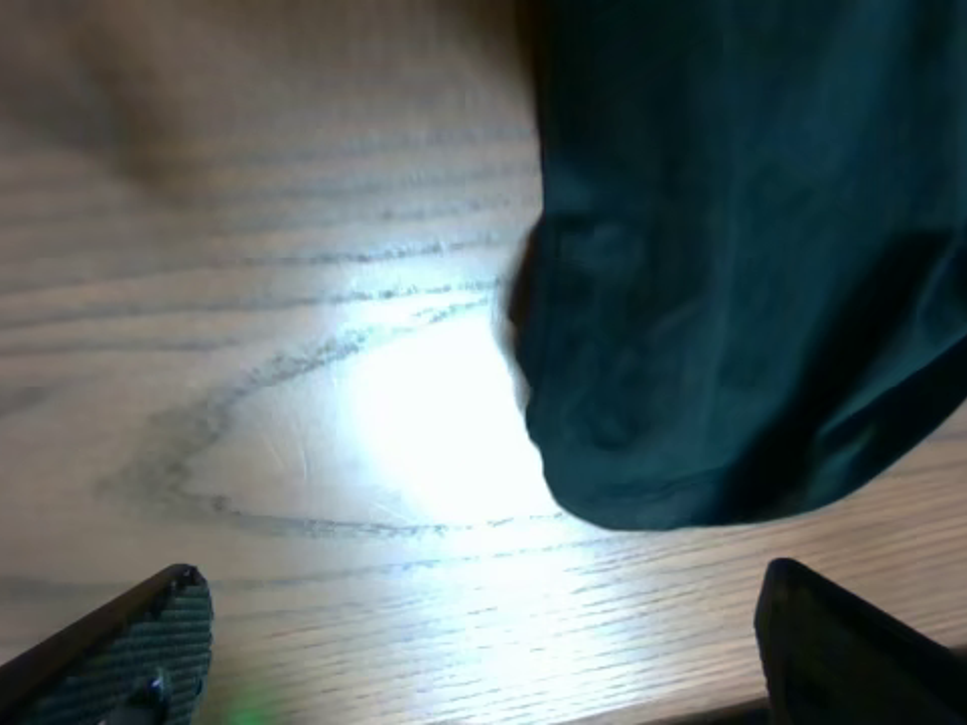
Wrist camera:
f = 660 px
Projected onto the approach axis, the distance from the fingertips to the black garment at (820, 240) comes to 3.6 inches.
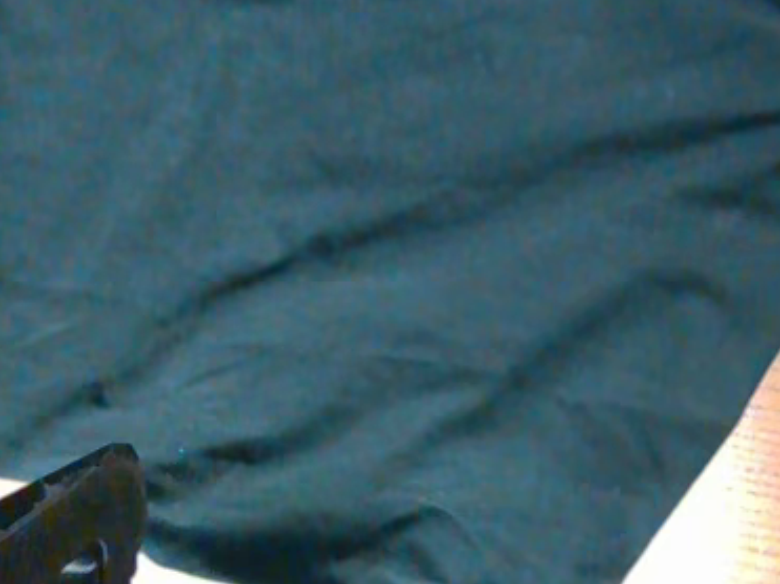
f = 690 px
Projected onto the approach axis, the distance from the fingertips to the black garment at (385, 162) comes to 5.6 inches.
